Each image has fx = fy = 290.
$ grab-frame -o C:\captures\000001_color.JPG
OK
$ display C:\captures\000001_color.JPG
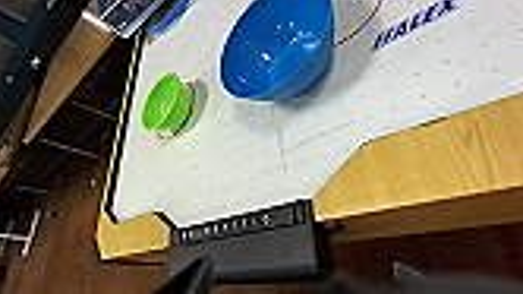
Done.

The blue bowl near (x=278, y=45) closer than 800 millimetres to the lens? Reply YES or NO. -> YES
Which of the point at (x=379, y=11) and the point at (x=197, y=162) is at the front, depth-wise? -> point at (x=379, y=11)
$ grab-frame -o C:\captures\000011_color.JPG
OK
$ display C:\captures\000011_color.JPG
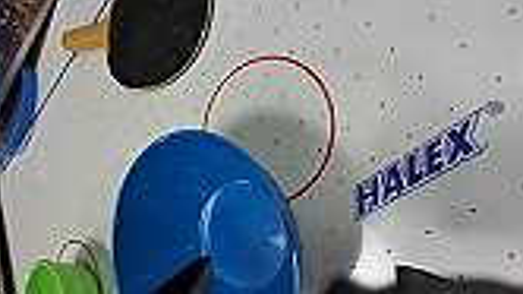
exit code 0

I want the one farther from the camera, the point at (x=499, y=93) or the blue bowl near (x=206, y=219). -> blue bowl near (x=206, y=219)
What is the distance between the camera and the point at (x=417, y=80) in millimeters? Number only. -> 168
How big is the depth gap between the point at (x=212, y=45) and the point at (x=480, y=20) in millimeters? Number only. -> 110
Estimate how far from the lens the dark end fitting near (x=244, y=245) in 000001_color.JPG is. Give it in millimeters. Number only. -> 318
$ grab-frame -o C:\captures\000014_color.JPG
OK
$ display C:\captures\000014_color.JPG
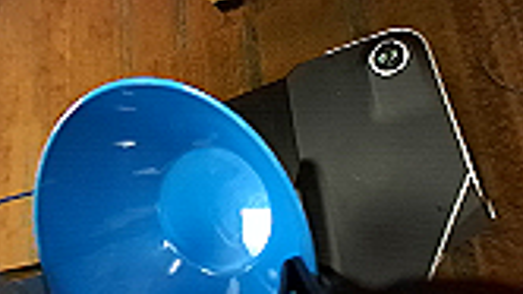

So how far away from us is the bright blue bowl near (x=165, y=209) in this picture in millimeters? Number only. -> 190
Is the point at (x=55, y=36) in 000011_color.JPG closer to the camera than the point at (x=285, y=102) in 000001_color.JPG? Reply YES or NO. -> NO
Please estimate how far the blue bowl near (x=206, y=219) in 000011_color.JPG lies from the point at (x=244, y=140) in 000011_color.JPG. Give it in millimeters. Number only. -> 78
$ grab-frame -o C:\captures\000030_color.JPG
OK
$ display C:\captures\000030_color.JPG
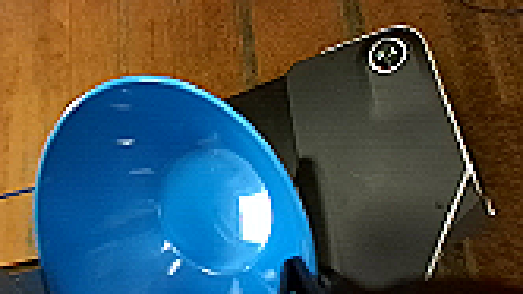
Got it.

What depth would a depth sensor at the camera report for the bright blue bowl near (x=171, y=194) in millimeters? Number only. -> 185
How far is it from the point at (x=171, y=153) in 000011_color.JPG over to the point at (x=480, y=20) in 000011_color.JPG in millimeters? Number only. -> 205
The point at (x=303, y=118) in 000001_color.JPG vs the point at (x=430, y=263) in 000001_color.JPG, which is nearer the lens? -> point at (x=303, y=118) in 000001_color.JPG
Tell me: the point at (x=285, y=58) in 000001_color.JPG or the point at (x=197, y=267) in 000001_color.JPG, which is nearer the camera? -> point at (x=197, y=267) in 000001_color.JPG
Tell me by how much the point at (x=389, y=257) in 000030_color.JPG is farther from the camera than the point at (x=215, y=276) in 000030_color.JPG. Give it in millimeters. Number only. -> 213
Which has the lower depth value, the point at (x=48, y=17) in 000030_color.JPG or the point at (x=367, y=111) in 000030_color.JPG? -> point at (x=367, y=111) in 000030_color.JPG
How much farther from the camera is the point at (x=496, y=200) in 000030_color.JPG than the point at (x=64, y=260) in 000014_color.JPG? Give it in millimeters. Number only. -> 442
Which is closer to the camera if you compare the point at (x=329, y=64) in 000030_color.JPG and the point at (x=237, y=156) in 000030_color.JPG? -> point at (x=237, y=156) in 000030_color.JPG
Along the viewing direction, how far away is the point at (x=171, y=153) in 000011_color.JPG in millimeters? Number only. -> 209
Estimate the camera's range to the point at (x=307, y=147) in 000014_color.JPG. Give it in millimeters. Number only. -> 479
